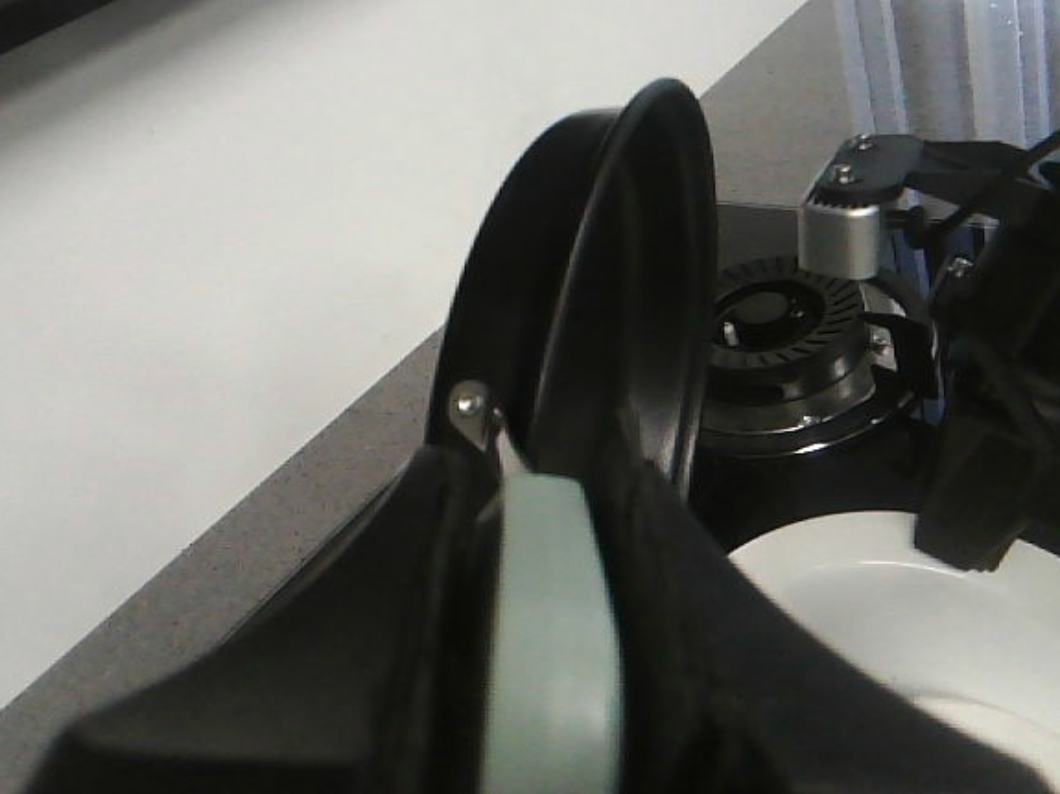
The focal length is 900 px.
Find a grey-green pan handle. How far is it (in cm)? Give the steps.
Location: (553, 693)
Edge pixels: (495, 632), (618, 641)
Apparent size = √((618 − 495)² + (641 − 632)²) = 123 px
Physical size ≈ 1.1 cm
Distance from the camera = focal length × physical size ÷ apparent size = 900 × 1.1 ÷ 123 = 8.0 cm
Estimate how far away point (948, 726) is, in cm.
6.7
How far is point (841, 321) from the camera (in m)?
0.504
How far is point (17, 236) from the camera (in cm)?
48.8
